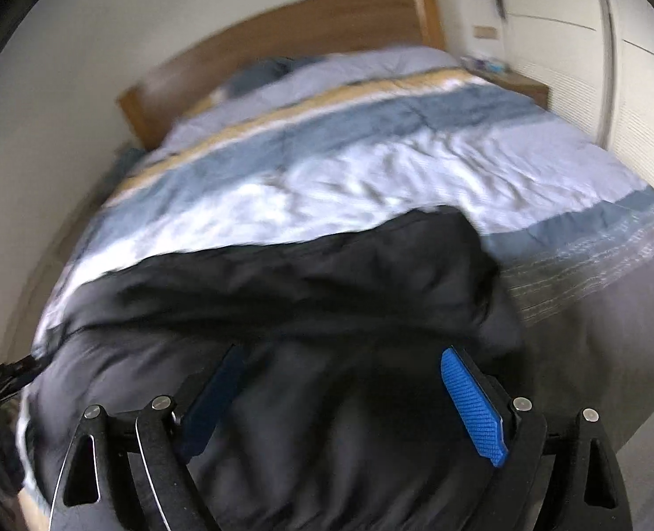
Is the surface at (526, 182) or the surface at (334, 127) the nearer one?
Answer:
The surface at (526, 182).
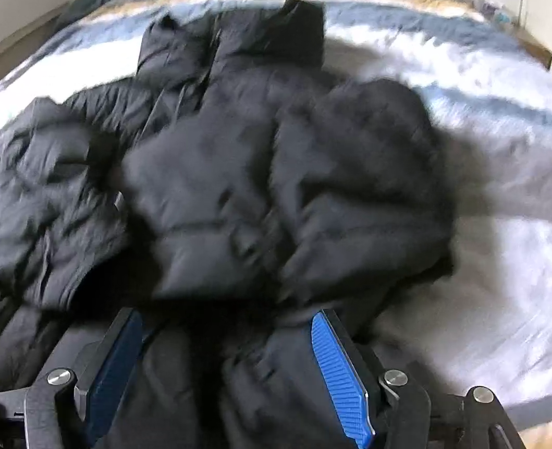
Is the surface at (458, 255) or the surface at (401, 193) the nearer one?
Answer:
The surface at (401, 193).
